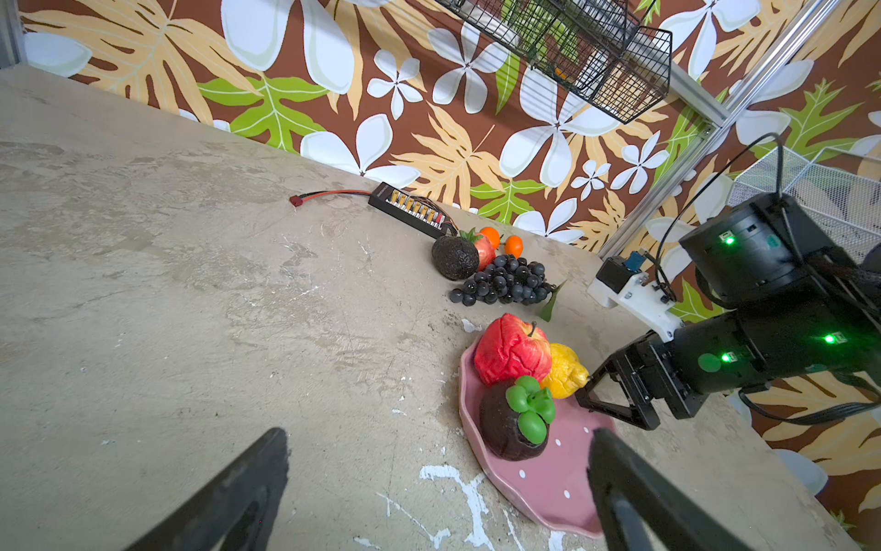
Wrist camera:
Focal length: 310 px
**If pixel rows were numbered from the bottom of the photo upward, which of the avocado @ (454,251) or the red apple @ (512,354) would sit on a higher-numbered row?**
The avocado

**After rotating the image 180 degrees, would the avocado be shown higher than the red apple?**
No

